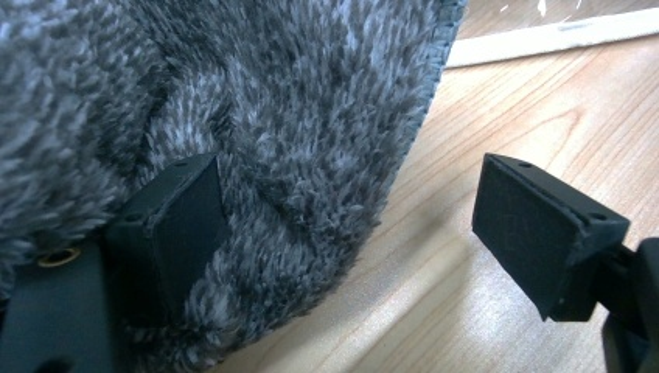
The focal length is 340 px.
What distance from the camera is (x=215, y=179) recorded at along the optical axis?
9.1 centimetres

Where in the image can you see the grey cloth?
(233, 117)

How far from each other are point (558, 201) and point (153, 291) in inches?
3.51

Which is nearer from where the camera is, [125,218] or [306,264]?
[125,218]

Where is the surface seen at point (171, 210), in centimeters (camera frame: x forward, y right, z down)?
(7.2, -3.4, 0.5)

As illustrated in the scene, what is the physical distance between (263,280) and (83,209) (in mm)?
49

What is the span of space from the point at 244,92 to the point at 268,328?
6.7cm

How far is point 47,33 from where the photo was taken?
7.2 cm

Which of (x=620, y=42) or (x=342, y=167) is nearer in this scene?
(x=342, y=167)

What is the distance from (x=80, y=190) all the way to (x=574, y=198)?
10.5cm

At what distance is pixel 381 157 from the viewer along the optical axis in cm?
7.7

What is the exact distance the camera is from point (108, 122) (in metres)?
0.080

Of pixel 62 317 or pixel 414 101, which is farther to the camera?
pixel 414 101

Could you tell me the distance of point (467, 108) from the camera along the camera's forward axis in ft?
0.471

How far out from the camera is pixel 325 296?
0.312ft

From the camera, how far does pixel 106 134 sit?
0.080 m

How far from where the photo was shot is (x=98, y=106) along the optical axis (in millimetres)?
78

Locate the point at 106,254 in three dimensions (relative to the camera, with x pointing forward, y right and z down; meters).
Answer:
(0.066, -0.044, 0.013)
